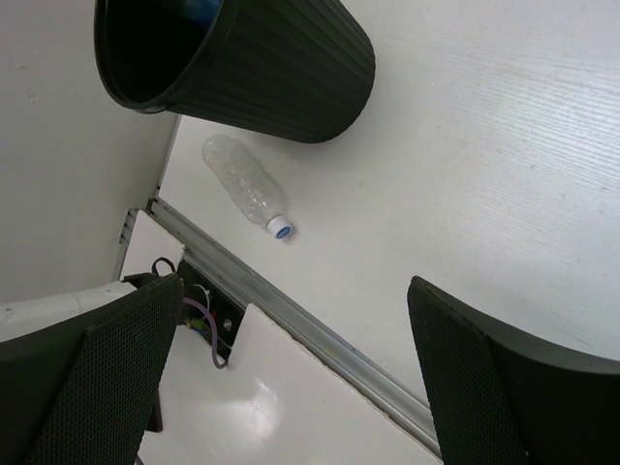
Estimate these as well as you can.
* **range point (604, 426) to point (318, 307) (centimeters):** 51
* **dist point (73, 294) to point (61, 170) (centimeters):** 33
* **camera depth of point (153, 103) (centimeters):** 34
